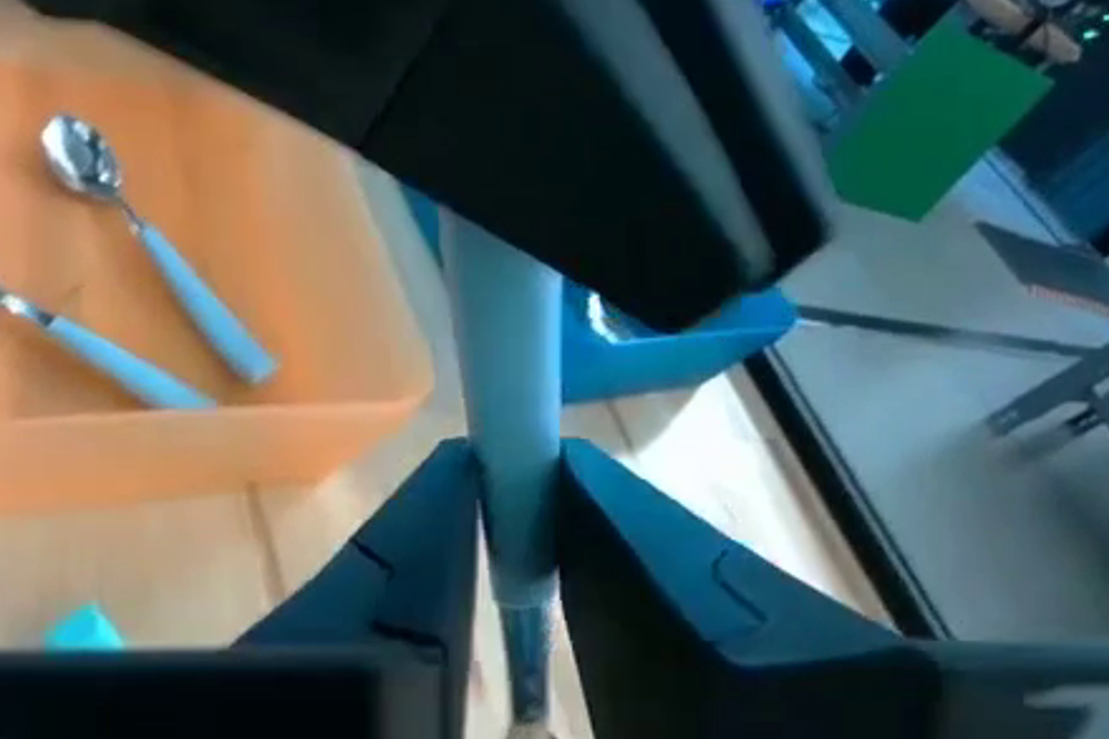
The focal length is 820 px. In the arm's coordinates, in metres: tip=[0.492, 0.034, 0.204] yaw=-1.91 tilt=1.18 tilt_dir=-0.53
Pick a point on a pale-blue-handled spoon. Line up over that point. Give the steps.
Pale-blue-handled spoon: at (505, 361)
Going straight down, the gripper lands at: (537, 486)
Offset right in the picture ≈ -0.014 m
Offset up in the picture ≈ 0.003 m
Picture right, in the arm's axes = (cos(yaw), sin(yaw)) = (cos(-1.91), sin(-1.91)) = (-0.333, -0.943)
Picture up, in the arm's axes = (-sin(yaw), cos(yaw)) = (0.943, -0.333)
Move = offset right × picture right + offset up × picture up = -0.014 × (-0.333, -0.943) + 0.003 × (0.943, -0.333) = (0.007, 0.012) m
New position = tip + move = (0.492, 0.034) + (0.007, 0.012) = (0.499, 0.046) m
Length of the move = √(0.007² + 0.012²) = 0.014 m
Lined up already (within 0.02 m)? 0.014 < 0.02, so yes
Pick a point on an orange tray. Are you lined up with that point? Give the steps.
Orange tray: at (119, 440)
Going straight down, the gripper lands at: (537, 486)
Offset right in the picture ≈ -0.060 m
Offset up in the picture ≈ 0.094 m
Picture right, in the arm's axes = (cos(yaw), sin(yaw)) = (cos(-1.91), sin(-1.91)) = (-0.333, -0.943)
Picture up, in the arm's axes = (-sin(yaw), cos(yaw)) = (0.943, -0.333)
Move = offset right × picture right + offset up × picture up = -0.060 × (-0.333, -0.943) + 0.094 × (0.943, -0.333) = (0.109, 0.025) m
New position = tip + move = (0.492, 0.034) + (0.109, 0.025) = (0.601, 0.059) m
Length of the move = √(0.109² + 0.025²) = 0.112 m
Lined up (within 0.02 m)? 0.112 ≥ 0.02, so no
